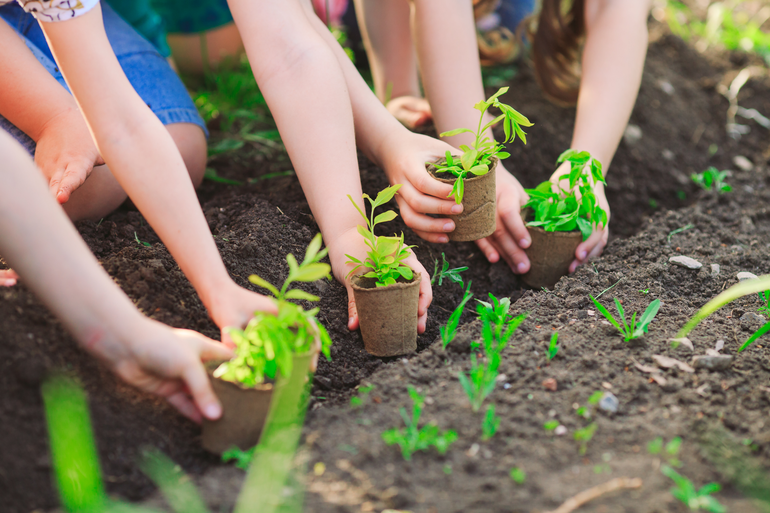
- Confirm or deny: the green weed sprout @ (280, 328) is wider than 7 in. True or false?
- false
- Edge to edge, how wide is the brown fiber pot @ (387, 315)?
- 2.7 in
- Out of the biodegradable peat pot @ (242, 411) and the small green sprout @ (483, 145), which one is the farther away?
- the small green sprout
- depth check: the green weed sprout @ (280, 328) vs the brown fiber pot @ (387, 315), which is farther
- the brown fiber pot
